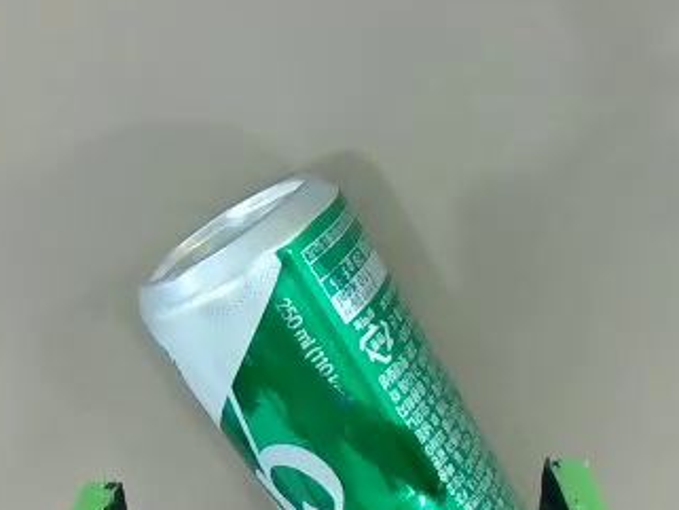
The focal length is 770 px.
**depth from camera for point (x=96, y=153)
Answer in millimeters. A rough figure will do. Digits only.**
197

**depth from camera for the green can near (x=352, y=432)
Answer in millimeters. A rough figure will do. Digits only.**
158

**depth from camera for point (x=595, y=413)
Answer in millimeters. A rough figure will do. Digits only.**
208

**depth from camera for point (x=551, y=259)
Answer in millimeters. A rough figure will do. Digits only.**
195

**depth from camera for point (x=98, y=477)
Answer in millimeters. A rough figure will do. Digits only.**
231

